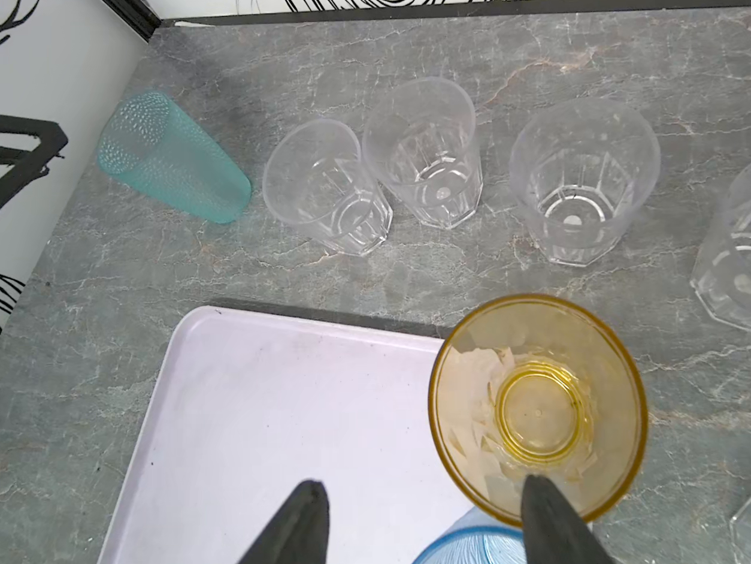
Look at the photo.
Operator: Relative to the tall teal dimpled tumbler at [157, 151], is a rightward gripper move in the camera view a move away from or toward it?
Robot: away from
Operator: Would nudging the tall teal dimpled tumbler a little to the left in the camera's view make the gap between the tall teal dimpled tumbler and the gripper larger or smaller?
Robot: larger
